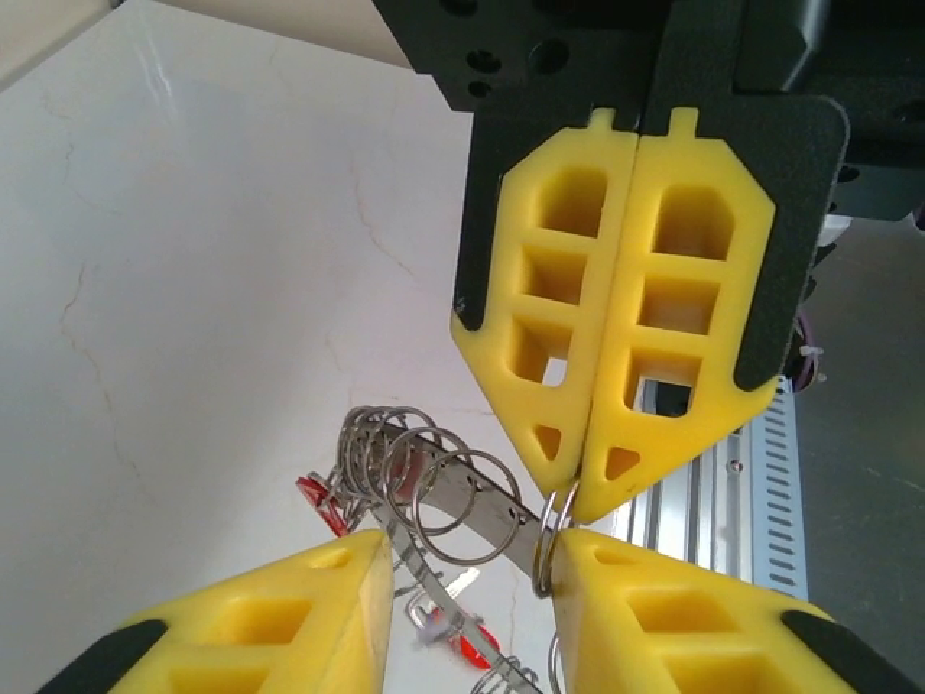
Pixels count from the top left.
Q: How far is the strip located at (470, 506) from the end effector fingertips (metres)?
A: 0.032
